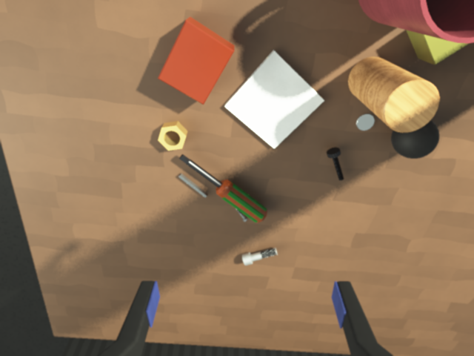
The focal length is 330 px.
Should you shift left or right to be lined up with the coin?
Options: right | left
right
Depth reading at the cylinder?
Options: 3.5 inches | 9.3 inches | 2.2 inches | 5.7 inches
9.3 inches
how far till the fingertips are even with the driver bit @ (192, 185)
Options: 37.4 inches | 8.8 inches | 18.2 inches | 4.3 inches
8.8 inches
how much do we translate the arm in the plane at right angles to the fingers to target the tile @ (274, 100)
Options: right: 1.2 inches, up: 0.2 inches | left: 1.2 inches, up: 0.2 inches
right: 1.2 inches, up: 0.2 inches
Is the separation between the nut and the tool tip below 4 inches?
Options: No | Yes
No
